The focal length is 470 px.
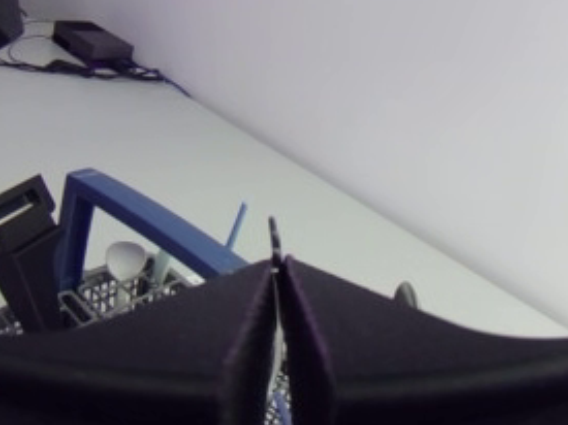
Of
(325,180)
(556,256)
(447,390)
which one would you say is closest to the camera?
(447,390)

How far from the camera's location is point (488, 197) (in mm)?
667

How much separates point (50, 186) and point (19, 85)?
378 mm

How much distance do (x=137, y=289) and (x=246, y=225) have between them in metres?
0.334

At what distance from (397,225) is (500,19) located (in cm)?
36.5

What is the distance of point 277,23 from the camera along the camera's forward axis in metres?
0.826

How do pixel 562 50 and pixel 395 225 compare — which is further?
pixel 395 225

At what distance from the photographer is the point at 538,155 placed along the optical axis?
0.604m

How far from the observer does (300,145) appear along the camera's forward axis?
85.8 centimetres

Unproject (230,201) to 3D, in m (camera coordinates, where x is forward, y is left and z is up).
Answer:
(0.669, 0.076, 0.016)

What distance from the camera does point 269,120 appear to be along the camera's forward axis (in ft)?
2.922

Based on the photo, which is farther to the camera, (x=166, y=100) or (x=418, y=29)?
(x=166, y=100)

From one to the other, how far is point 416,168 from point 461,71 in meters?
0.172

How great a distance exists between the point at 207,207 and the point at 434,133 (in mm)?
362

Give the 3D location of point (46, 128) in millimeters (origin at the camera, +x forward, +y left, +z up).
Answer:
(682, 385, 125)

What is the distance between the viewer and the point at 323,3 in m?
0.756

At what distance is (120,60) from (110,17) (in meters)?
0.241

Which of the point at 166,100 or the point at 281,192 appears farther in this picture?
the point at 166,100

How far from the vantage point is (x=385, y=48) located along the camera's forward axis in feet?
2.333

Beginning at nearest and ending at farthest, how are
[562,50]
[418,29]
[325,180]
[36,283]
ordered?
1. [36,283]
2. [562,50]
3. [418,29]
4. [325,180]

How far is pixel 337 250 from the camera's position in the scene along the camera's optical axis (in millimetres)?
643

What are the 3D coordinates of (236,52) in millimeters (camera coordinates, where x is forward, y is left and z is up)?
(903, 97, 321)

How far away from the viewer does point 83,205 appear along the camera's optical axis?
0.229 metres
